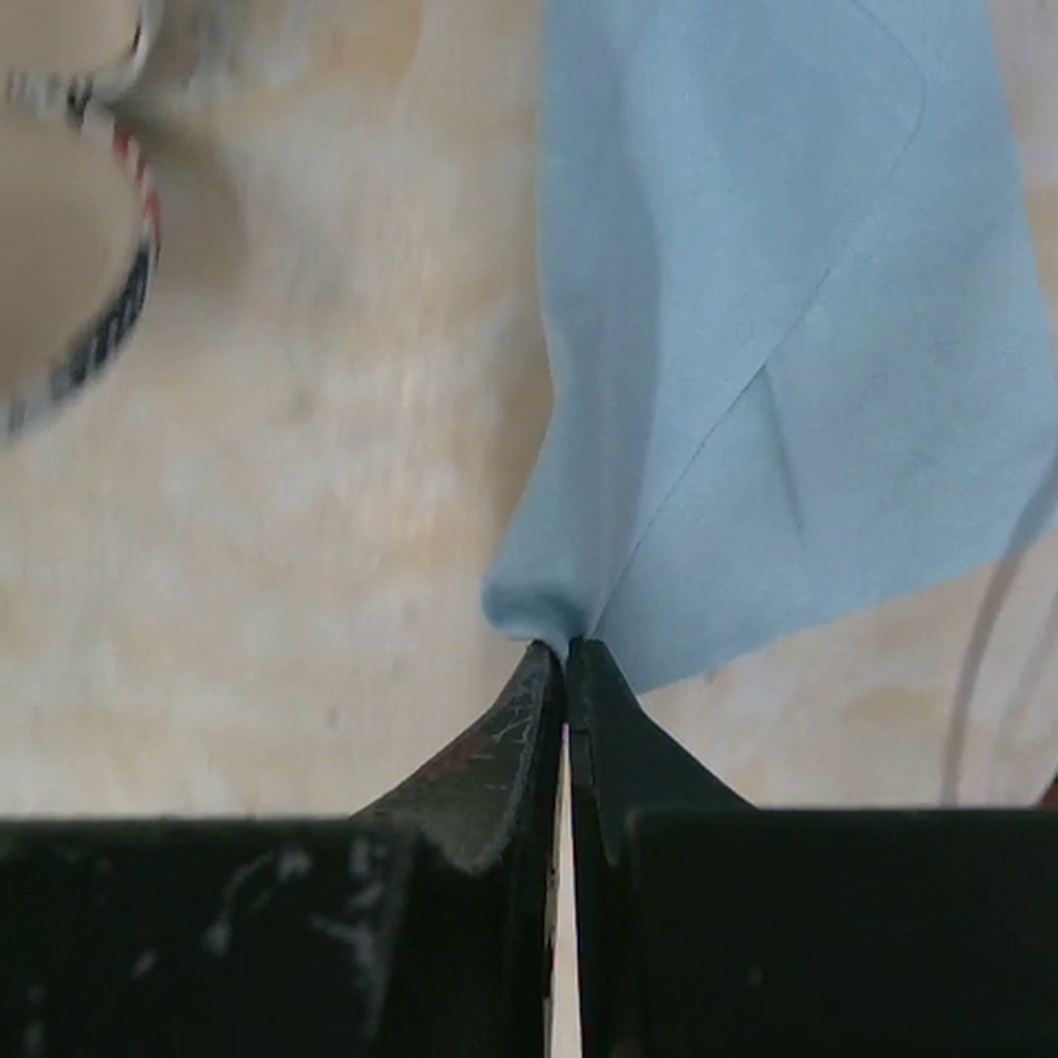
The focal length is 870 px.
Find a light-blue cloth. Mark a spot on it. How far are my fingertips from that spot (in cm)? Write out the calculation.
Where the fingertips would meet: at (573, 653), depth ≈ 14.9 cm
Light-blue cloth: at (807, 424), depth ≈ 14.8 cm
Ahead = object depth - fingertip depth = 14.8 - 14.9 = -0.1 cm
Right of the fingertips ≈ 4.0 cm
Down from the fingertips ≈ -3.9 cm
Total distance = √(ahead² + right² + down²) = √((-0.1)² + 4.0² + (-3.9)²) = 5.6 cm
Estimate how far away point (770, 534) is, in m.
0.155
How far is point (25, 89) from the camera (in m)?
0.127
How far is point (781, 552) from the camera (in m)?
0.156
